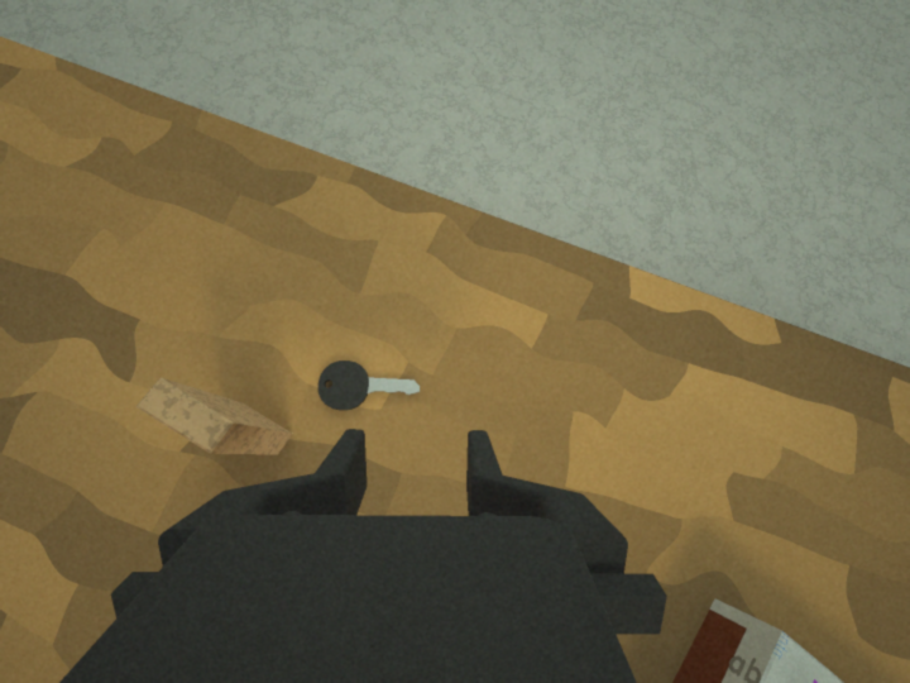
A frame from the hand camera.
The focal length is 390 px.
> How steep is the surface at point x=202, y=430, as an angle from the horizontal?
approx. 0°
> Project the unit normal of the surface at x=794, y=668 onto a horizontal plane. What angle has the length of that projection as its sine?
approx. 0°
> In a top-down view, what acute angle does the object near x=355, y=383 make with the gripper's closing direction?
approx. 7°
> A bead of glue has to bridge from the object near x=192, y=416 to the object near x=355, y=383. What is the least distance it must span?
approx. 1.9 cm
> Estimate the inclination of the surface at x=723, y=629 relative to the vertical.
approx. 0°
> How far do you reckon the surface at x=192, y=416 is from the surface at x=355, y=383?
approx. 7.3 cm
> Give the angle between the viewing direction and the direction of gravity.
approx. 17°
